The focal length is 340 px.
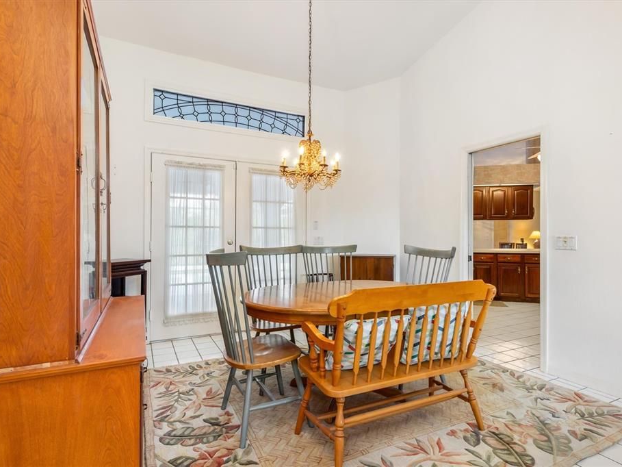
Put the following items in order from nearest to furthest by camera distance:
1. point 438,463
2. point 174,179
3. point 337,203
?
point 438,463, point 174,179, point 337,203

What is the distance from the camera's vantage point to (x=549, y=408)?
90.2 inches

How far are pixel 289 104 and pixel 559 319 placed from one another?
4.01 metres

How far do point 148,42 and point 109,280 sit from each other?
2.95m

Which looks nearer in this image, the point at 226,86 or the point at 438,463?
the point at 438,463

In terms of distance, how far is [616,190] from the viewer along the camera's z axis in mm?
2475

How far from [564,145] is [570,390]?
6.42 feet

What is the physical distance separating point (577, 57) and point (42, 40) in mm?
3518

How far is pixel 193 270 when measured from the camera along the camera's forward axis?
4144mm

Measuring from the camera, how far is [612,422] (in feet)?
6.90

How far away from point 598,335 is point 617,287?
42 cm

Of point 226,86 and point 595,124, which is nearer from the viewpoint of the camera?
point 595,124

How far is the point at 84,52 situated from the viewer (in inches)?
53.7

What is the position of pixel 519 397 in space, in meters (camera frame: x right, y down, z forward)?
(1.53, 1.20, 2.45)

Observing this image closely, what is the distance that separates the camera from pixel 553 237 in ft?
9.44

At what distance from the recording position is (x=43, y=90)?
1.08 metres

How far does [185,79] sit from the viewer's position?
416 cm

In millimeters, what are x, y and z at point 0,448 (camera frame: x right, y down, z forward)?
(-918, 636, 1027)

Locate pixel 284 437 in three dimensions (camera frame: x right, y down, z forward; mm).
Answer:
(-155, 1186, 1983)

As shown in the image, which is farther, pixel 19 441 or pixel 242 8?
pixel 242 8

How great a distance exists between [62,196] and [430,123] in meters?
4.17

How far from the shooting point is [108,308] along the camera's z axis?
1.99 metres

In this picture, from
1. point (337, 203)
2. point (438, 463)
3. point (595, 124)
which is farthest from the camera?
point (337, 203)
